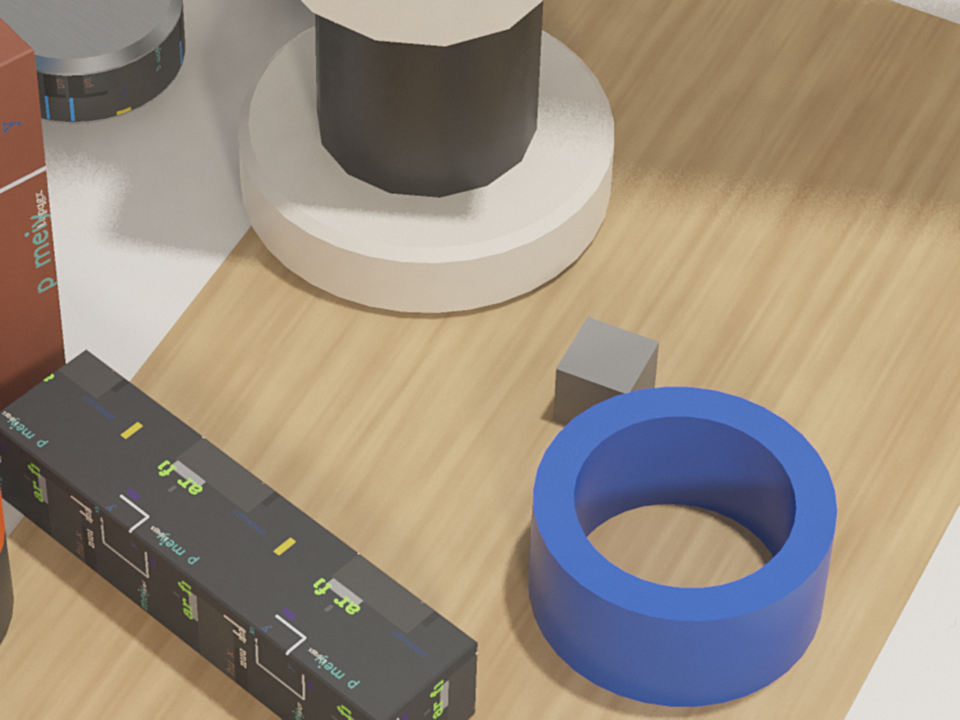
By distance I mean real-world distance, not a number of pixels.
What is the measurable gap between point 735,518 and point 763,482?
0.030 metres

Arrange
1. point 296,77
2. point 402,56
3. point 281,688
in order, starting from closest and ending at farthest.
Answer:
point 281,688, point 402,56, point 296,77

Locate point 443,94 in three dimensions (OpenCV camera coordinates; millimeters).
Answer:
(-13, -96, 1224)

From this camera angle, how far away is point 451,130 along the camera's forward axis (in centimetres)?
123.9

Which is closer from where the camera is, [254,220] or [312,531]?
[312,531]

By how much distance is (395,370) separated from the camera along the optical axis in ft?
4.107

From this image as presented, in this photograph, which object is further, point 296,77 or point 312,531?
point 296,77

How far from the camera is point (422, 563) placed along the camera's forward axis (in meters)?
1.191

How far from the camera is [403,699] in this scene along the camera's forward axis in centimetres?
110.0

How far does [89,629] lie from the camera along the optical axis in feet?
3.831

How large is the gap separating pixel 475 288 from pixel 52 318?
164 millimetres

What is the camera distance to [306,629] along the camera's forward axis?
111.8 centimetres

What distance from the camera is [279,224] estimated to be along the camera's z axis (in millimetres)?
1267

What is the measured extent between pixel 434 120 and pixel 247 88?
14.2cm

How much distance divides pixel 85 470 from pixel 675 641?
212mm

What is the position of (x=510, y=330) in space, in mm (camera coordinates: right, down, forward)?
(11, -11, 1267)

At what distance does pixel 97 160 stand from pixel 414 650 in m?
0.301

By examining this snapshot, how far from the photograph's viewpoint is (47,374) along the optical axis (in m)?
1.213

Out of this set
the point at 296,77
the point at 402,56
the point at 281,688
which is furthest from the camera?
the point at 296,77

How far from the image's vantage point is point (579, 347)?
1223 mm

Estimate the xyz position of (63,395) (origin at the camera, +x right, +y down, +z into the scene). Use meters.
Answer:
(-0.146, 0.012, 1.185)

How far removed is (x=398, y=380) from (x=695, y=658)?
0.594 ft
